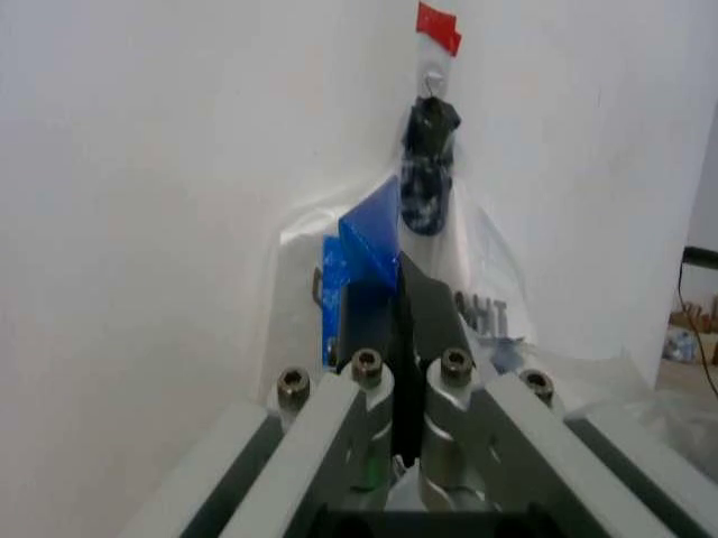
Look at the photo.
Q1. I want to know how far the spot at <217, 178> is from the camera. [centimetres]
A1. 37.2 centimetres

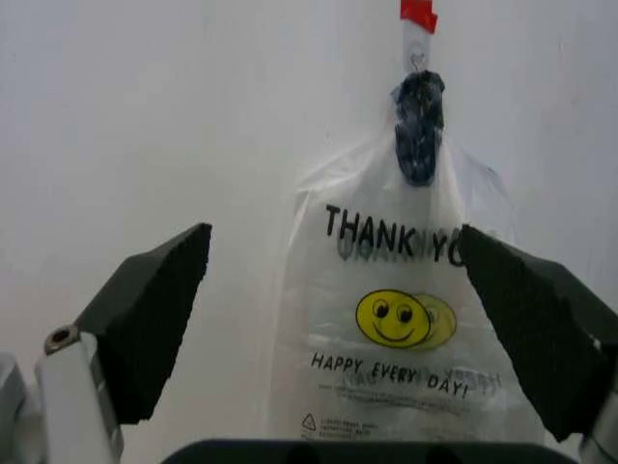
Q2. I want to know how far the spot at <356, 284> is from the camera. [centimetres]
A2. 42.5 centimetres

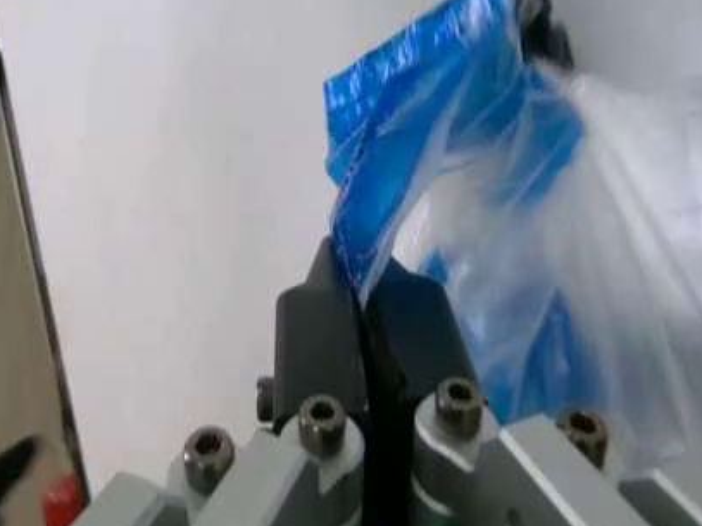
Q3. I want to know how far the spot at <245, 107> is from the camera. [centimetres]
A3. 50.9 centimetres

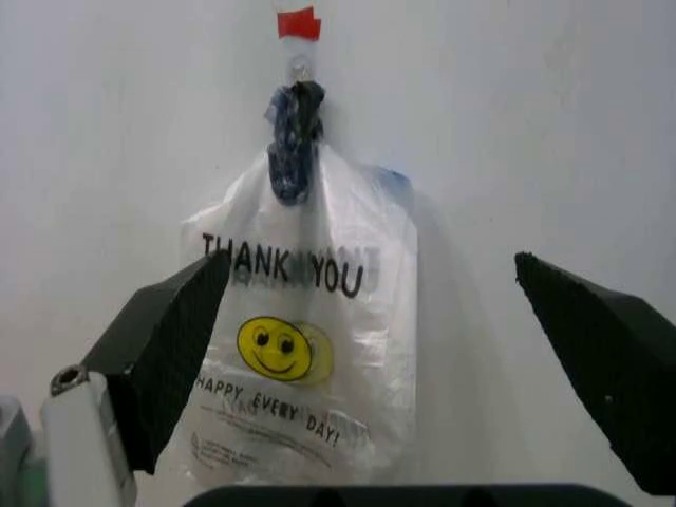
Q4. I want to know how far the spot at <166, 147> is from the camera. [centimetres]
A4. 50.6 centimetres

